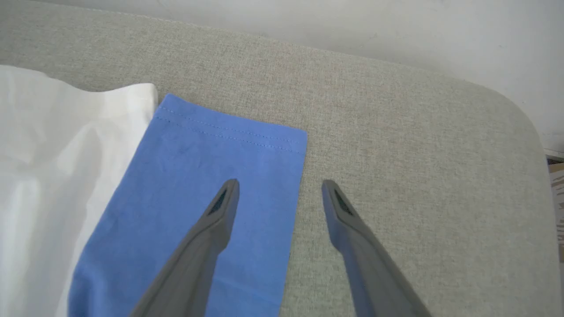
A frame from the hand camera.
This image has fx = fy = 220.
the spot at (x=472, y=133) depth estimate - 8.4 inches
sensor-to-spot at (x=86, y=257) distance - 4.9 inches
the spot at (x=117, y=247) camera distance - 5.2 inches
